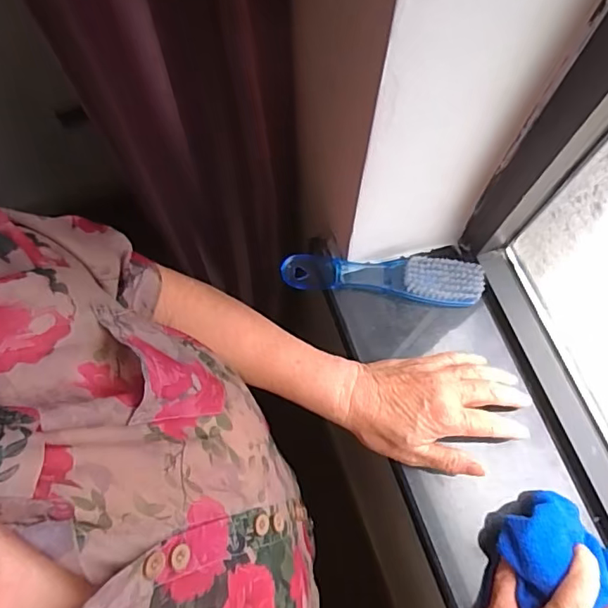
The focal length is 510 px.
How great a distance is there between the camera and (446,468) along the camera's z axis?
1.363 ft

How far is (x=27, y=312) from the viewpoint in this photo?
10.12 inches

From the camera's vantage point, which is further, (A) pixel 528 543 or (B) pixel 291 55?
(B) pixel 291 55

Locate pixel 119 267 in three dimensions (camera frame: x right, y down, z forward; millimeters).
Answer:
(-134, -27, 375)

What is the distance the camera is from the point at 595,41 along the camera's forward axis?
0.941 ft

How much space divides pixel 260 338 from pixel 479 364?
0.194 metres

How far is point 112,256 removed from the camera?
0.370m

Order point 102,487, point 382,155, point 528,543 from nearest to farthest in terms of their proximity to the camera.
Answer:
point 102,487
point 382,155
point 528,543

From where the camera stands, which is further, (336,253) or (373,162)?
(336,253)

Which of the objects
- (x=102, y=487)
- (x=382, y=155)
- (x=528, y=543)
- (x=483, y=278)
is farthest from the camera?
(x=483, y=278)

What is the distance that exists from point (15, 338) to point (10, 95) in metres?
1.184

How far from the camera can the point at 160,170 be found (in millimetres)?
637

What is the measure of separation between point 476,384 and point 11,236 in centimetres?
36.0

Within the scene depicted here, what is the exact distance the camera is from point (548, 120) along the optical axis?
355mm

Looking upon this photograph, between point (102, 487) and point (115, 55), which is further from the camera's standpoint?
point (115, 55)

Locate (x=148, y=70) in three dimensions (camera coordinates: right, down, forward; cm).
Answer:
(-15.1, -22.7, 49.9)

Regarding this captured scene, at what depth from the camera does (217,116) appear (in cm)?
56.9

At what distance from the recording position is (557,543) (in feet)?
1.290

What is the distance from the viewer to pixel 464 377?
441 mm

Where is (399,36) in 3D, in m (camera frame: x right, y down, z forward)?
(0.045, -0.126, 0.241)

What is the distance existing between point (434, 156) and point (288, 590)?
1.002 feet

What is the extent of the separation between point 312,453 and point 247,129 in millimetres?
952

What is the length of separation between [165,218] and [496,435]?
50.0cm
